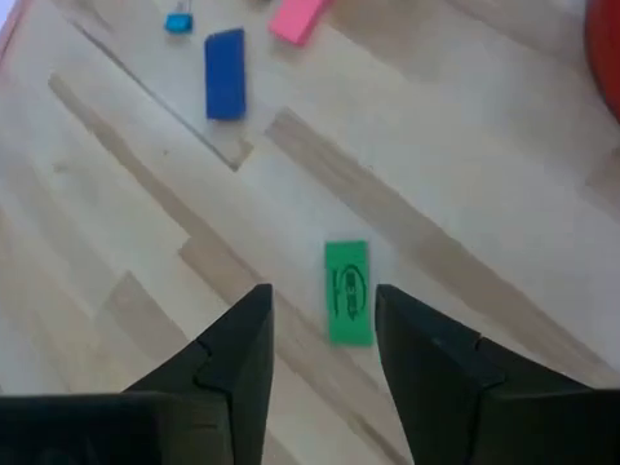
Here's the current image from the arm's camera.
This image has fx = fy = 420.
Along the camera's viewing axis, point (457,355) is 7 centimeters out.
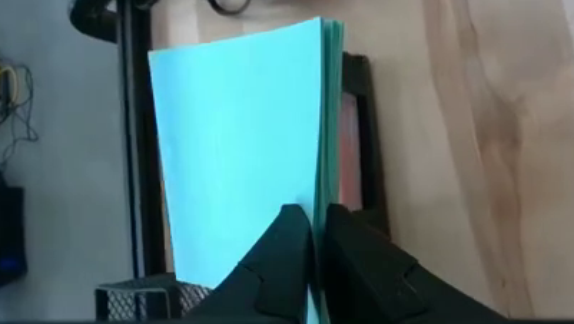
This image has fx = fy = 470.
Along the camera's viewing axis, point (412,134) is 23 centimeters out.
